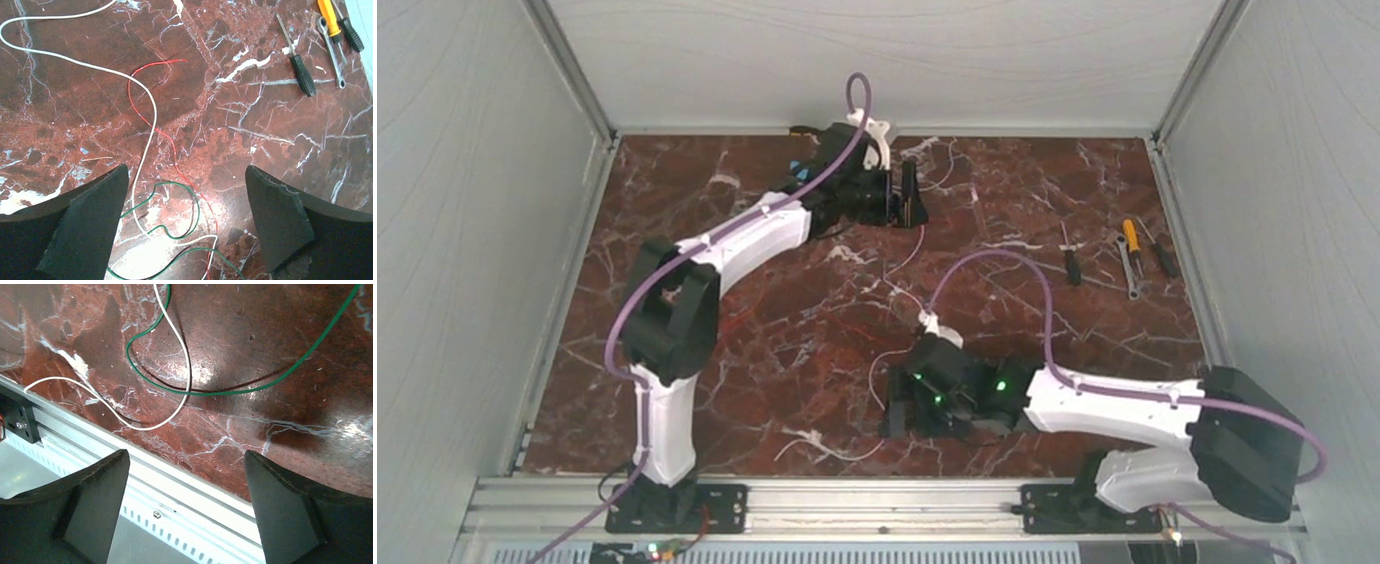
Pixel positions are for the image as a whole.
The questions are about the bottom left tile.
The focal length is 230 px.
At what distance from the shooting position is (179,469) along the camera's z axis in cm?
21.5

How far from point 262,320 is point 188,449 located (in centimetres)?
11.4

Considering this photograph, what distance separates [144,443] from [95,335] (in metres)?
0.105

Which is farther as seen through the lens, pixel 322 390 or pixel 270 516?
pixel 322 390

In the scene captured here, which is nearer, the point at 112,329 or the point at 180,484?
the point at 112,329

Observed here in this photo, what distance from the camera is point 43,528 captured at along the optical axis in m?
0.061

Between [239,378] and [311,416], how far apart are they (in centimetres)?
5.0

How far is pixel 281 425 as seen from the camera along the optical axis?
150 mm

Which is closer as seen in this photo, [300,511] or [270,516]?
[300,511]

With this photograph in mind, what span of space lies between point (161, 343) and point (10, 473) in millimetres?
466

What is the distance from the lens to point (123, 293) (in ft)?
0.525

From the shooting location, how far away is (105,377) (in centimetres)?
20.6

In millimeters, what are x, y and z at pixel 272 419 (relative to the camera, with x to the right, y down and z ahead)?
(56, -4, 151)

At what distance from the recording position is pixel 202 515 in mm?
229

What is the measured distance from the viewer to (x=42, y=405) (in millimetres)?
277

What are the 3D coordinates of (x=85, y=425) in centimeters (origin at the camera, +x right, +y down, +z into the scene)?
(-11.3, 0.0, 25.3)

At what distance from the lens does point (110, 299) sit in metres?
0.167

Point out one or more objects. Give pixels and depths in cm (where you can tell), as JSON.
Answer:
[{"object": "green wire", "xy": [274, 382]}, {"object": "aluminium rail", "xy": [175, 488], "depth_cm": 23.0}, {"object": "white wire", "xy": [189, 372]}]
